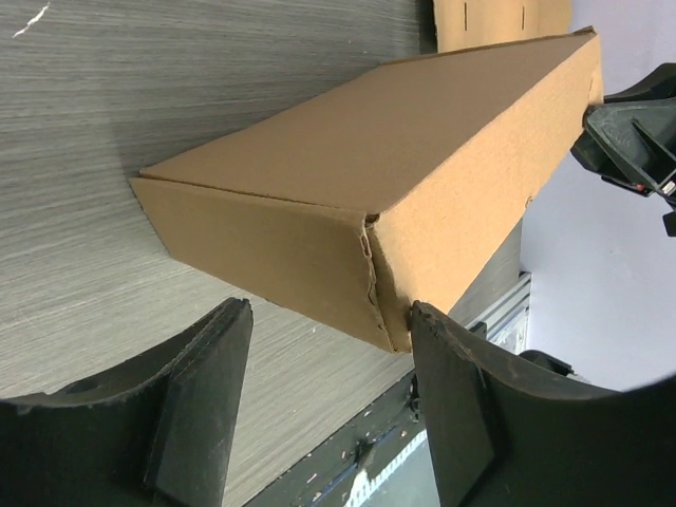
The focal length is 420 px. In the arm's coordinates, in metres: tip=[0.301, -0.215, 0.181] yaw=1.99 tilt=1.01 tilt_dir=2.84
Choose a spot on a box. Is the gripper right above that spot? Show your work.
Box: at (364, 203)
Where the gripper would land: (142, 250)
Error right in the picture ~ 0.001 m
Error up in the picture ~ 0.038 m
Picture right, in the arm's axes = (cos(yaw), sin(yaw)) = (cos(1.99), sin(1.99)) = (-0.407, 0.913)
Picture up, in the arm's axes = (-sin(yaw), cos(yaw)) = (-0.913, -0.407)
Move = error right * picture right + error up * picture up = 0.001 * (-0.407, 0.913) + 0.038 * (-0.913, -0.407) = (-0.035, -0.015) m
Goal = tip + move = (0.301, -0.215) + (-0.035, -0.015) = (0.266, -0.230) m
Length of the move = sqrt((-0.035)**2 + (-0.015)**2) = 0.038 m
Lined up (within 0.02 m)? 0.038 >= 0.02, so no
